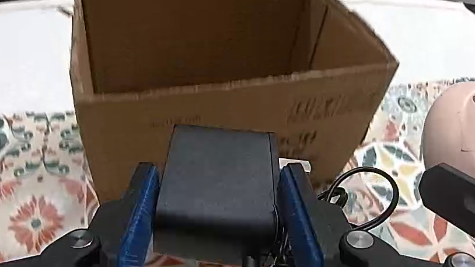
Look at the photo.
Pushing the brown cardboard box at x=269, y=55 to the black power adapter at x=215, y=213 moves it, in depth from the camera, closer
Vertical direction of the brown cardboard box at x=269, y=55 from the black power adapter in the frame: up
